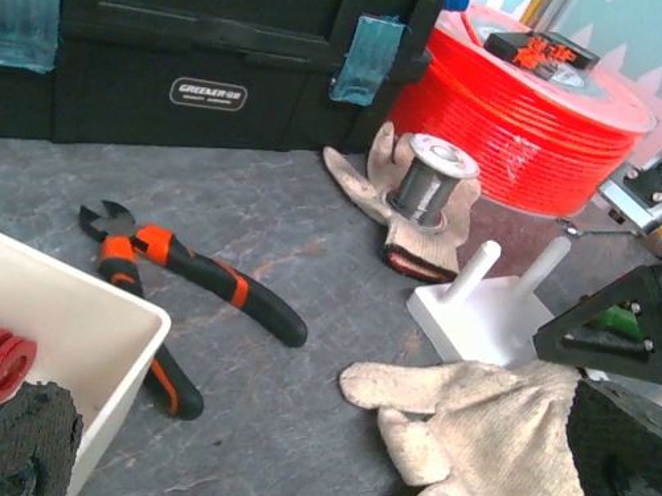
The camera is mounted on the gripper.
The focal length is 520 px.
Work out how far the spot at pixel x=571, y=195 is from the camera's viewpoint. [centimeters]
57.2 cm.
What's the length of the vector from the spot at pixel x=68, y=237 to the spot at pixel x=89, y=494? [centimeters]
16.0 cm.
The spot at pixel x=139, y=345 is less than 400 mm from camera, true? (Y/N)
Y.
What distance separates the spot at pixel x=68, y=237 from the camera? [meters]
0.312 m.
